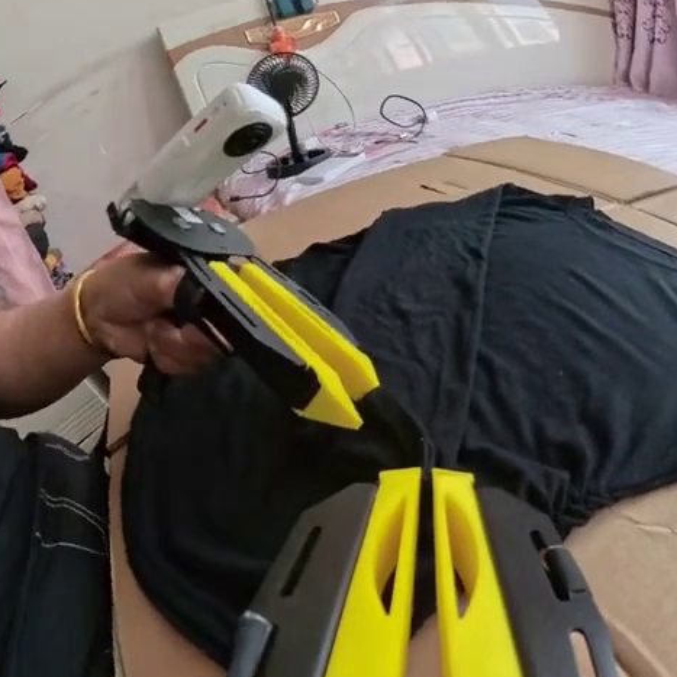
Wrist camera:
**Question:** Depth reading at point x=599, y=212 in centimeters?
**Answer:** Around 63.3 centimeters

**Question:** Camera distance of the black long-sleeve shirt at pixel x=596, y=351 in centimeters?
**Answer:** Around 36.0 centimeters

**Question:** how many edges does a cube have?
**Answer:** A cube has 12 edges.

**Question:** Depth of point x=387, y=136 from the viewer in centimeters?
**Answer:** Around 157.4 centimeters

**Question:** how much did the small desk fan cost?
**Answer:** Can't tell the fan's price from a photo.

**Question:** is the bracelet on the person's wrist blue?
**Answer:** No, it's gold-colored.

**Question:** Depth reading at point x=474, y=431 in centimeters?
**Answer:** Around 31.9 centimeters

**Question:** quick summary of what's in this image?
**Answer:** A hand holds a black-and-yellow gripper with a white camera-like device on top, with a second gripper in the foreground, over a black garment laid on cardboard, with a bed and a small fan behind.

